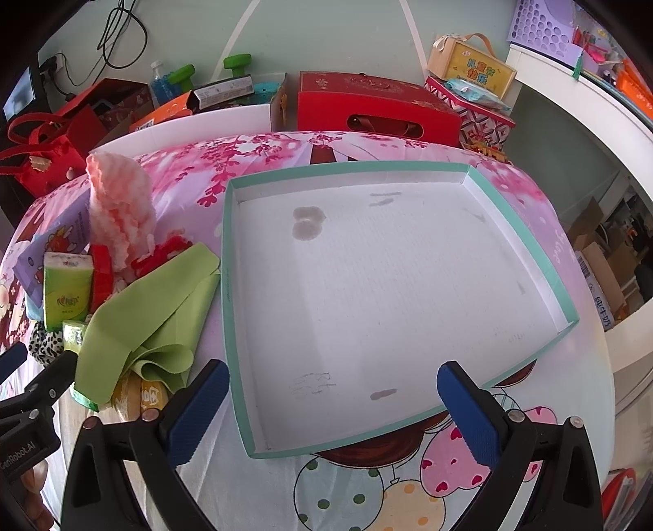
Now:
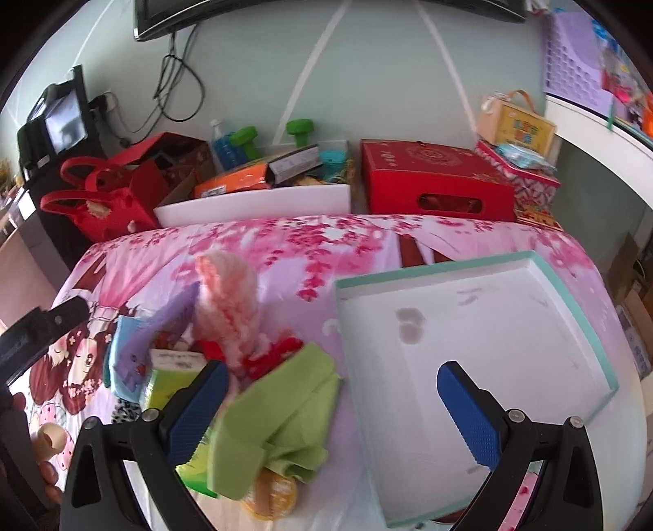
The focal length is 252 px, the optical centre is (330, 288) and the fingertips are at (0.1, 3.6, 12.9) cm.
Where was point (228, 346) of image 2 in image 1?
[118, 250]
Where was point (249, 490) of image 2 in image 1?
[124, 401]
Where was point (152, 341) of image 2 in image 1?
[47, 244]
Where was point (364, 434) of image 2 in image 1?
[232, 334]
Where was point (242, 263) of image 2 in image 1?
[132, 165]
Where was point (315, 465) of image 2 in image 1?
[179, 370]
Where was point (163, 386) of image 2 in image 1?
[52, 287]
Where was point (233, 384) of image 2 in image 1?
[118, 287]
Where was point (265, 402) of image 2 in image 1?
[141, 301]
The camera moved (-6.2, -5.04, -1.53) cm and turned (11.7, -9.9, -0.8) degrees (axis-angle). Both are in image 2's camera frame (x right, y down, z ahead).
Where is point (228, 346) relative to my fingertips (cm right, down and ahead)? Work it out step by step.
In image 1: (118, 250)
Lens distortion: too large to triangulate
Depth by eye ~ 19.5 cm
Right of the camera ~ -8.6 cm
Down from the camera ~ 4.9 cm
From the fingertips = (right, down, depth) - fingertips = (-8.6, 4.9, 19.5) - (0.1, 3.6, 12.9) = (-8.7, 1.3, 6.6) cm
Between the fingers? no
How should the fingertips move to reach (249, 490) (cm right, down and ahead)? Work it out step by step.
In image 1: (124, 401)
Lens distortion: too large to triangulate
Depth by eye ~ 13.5 cm
Right of the camera ~ -6.1 cm
Down from the camera ~ 15.1 cm
From the fingertips = (right, down, depth) - fingertips = (-6.1, 15.1, 13.5) - (0.1, 3.6, 12.9) = (-6.2, 11.5, 0.6) cm
Between the fingers? no
